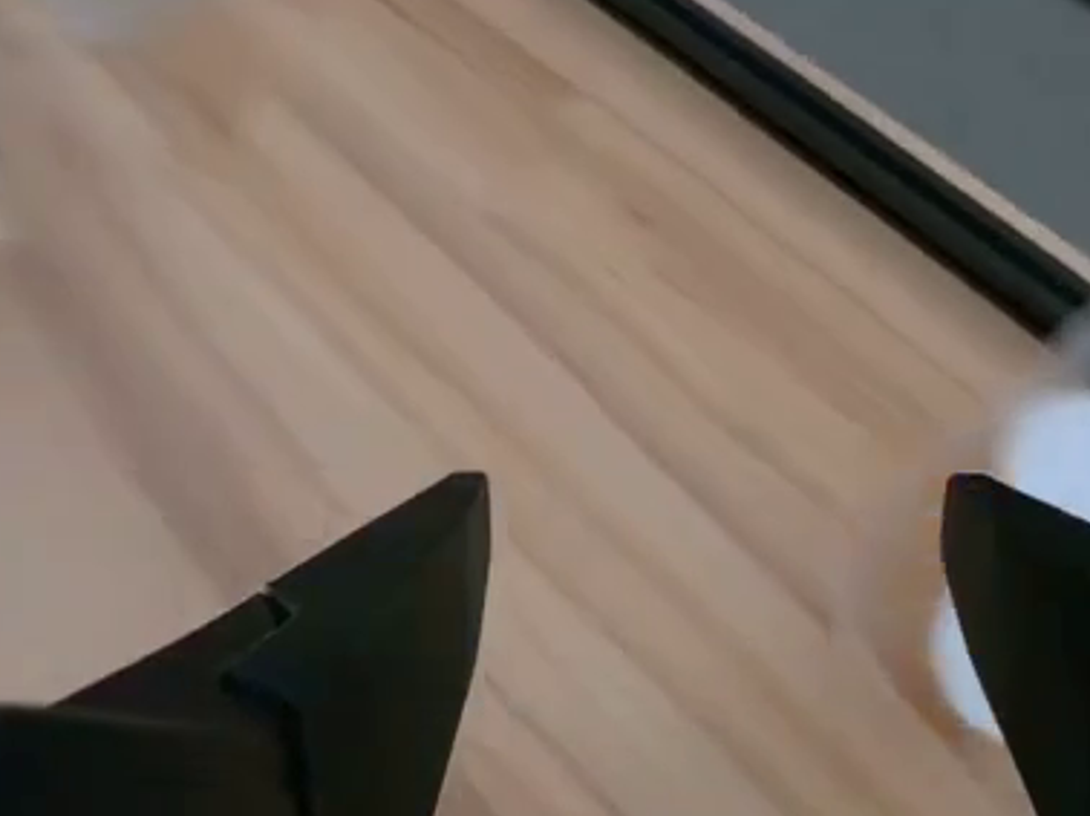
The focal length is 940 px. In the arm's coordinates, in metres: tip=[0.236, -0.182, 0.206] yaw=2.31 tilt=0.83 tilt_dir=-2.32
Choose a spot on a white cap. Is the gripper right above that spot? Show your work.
White cap: pixel (1085, 457)
Where the gripper would land: (735, 703)
Offset right in the picture ≈ 0.095 m
Offset up in the picture ≈ 0.054 m
Picture right, in the arm's axes = (cos(yaw), sin(yaw)) = (cos(2.31), sin(2.31)) = (-0.674, 0.739)
Picture up, in the arm's axes = (-sin(yaw), cos(yaw)) = (-0.739, -0.674)
Move = offset right · picture right + offset up · picture up = 0.095 · (-0.674, 0.739) + 0.054 · (-0.739, -0.674) = (-0.104, 0.034) m
Target = tip + move = (0.236, -0.182) + (-0.104, 0.034) = (0.132, -0.148) m
Length of the move = √((-0.104)² + 0.034²) = 0.109 m
Lined up (within 0.02 m)? 0.109 ≥ 0.02, so no
